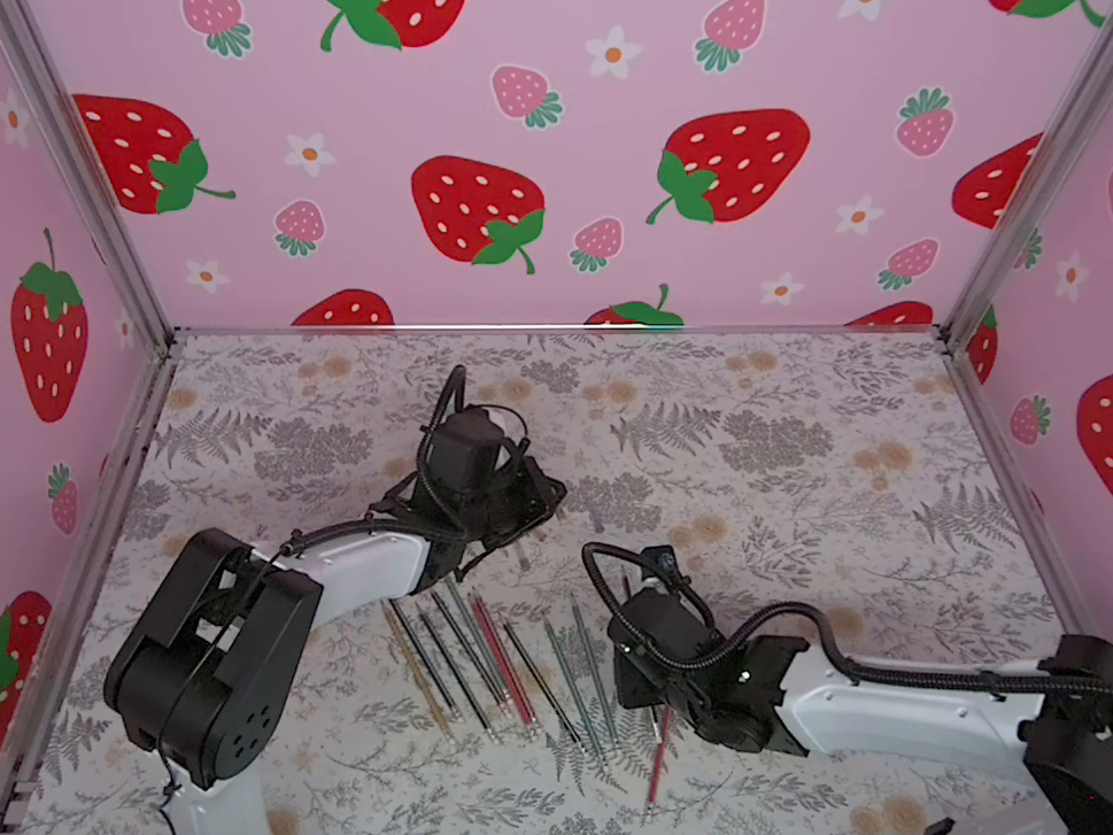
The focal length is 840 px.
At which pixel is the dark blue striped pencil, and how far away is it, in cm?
(420, 612), 96.2 cm
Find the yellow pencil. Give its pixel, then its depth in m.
(396, 625), 0.947 m
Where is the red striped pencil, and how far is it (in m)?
(524, 701), 0.889 m
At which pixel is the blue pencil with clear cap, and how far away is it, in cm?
(493, 672), 91.2 cm
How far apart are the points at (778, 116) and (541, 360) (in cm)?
44.7
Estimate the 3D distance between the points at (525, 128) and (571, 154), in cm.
6.8
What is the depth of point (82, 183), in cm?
103.7
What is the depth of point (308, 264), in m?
1.18
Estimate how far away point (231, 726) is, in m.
0.48
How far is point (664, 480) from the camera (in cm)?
107.6
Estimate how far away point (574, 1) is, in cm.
91.6
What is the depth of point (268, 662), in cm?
49.2
